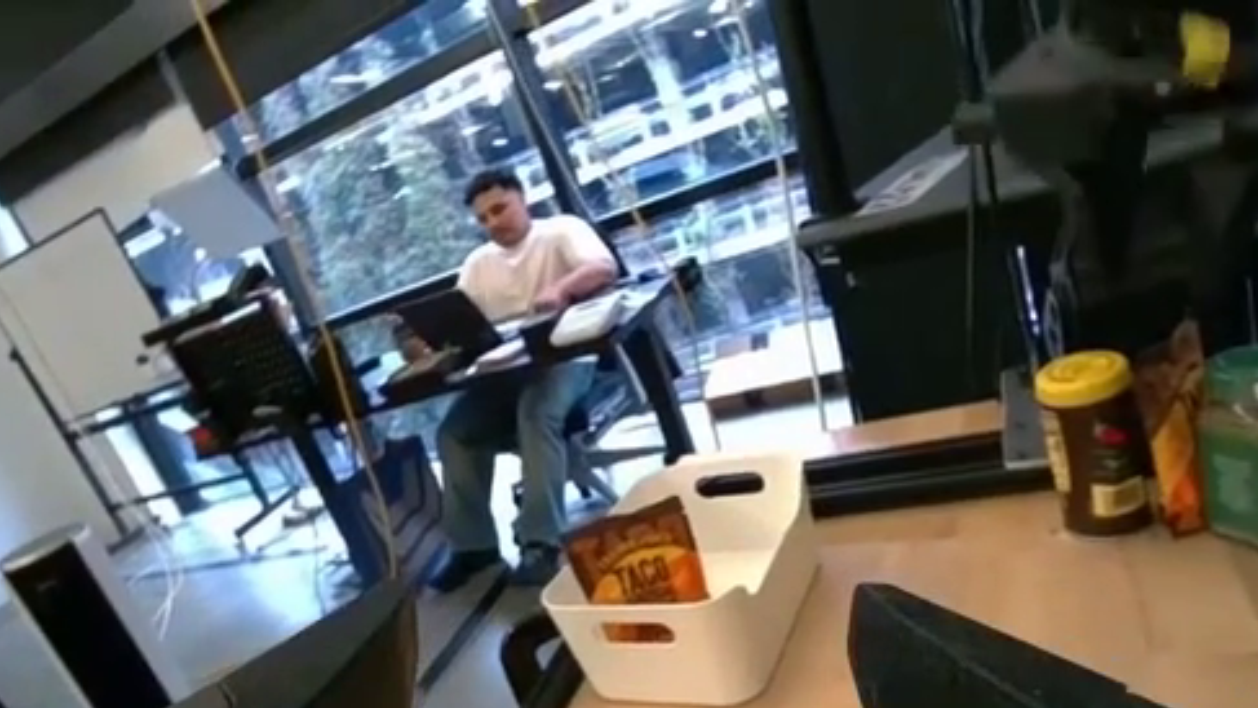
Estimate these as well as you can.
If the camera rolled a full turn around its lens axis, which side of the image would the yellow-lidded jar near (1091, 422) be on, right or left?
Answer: Right
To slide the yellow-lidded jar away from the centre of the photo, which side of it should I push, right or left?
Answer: Left
